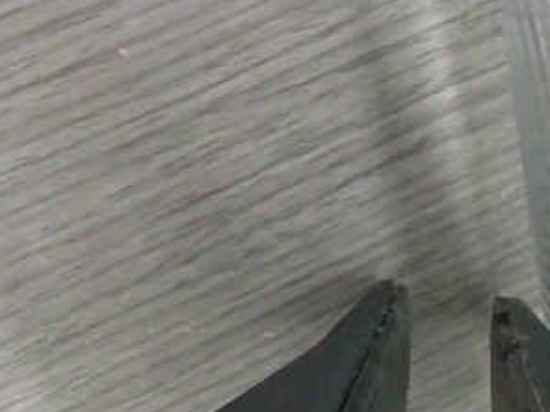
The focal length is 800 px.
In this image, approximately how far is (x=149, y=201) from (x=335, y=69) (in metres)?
0.040

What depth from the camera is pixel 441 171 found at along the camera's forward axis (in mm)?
148

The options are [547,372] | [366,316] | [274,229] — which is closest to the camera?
[547,372]

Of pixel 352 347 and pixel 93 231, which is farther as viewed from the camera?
pixel 93 231

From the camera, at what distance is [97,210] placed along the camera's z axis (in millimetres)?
150

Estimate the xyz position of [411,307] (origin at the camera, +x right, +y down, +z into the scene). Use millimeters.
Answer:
(26, 19, 151)

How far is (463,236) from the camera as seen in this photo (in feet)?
0.490

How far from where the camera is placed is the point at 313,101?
0.146 metres

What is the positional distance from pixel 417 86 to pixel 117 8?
0.173 feet

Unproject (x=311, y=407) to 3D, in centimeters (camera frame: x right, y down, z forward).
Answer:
(0.4, 2.3, 9.1)

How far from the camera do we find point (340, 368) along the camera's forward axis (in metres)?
0.104

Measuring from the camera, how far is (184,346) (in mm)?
153

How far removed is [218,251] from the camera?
0.150m

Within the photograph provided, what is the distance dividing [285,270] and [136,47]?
0.046m

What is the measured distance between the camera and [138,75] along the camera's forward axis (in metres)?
0.146

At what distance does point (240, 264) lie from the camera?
0.494 ft

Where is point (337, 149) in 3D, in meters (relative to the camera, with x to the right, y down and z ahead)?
(0.012, -0.010, 0.147)

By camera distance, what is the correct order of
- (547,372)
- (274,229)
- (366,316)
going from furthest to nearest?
(274,229)
(366,316)
(547,372)

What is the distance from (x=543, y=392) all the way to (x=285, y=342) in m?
0.068

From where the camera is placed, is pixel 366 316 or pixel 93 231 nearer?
pixel 366 316

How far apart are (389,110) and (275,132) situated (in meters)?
0.021

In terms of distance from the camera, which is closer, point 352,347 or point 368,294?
point 352,347
